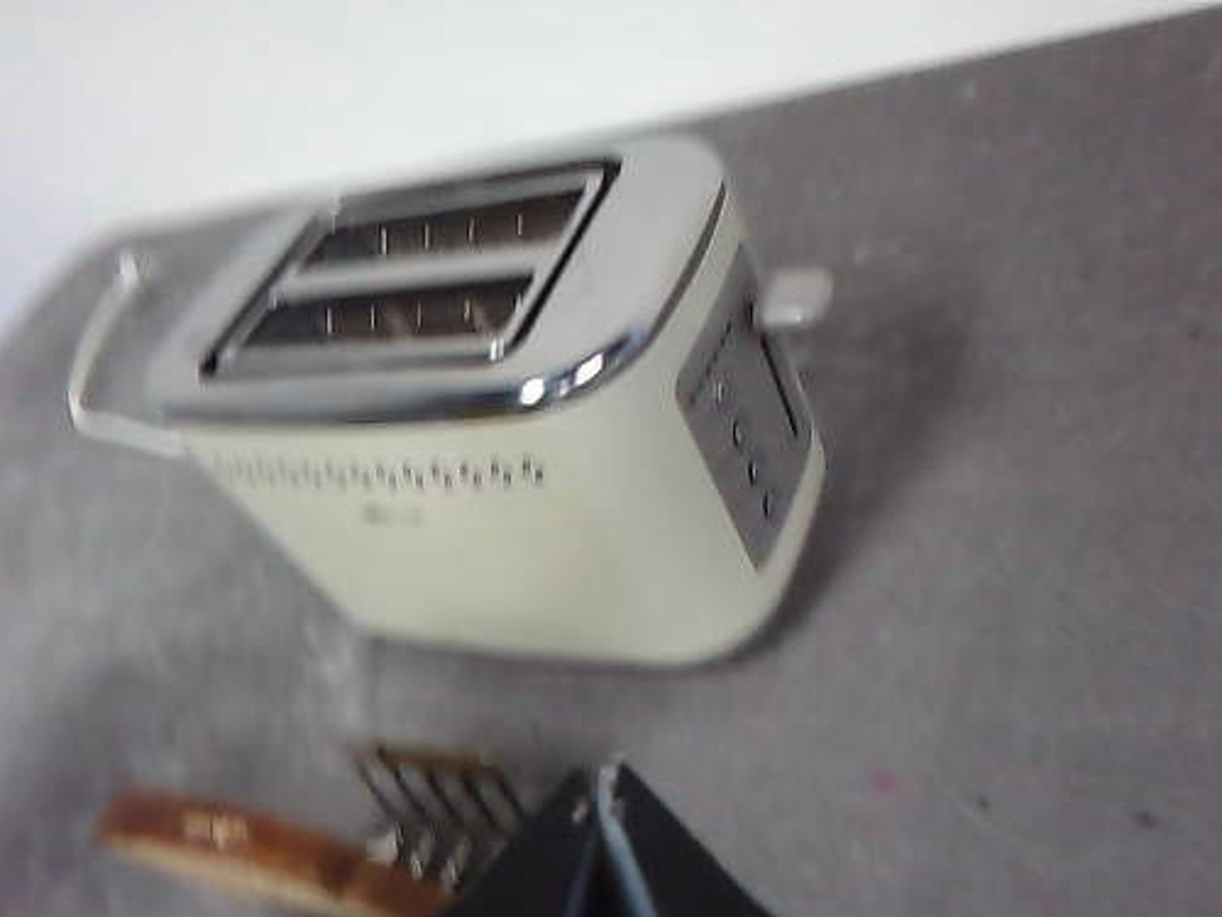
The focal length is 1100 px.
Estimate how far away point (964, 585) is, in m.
0.465
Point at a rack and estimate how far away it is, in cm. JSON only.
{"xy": [441, 798], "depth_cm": 47.6}
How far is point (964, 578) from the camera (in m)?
0.466
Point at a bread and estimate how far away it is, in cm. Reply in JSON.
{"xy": [250, 849], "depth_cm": 33.7}
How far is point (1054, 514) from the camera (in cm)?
46.9
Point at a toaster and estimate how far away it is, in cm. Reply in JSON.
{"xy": [509, 514], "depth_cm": 40.9}
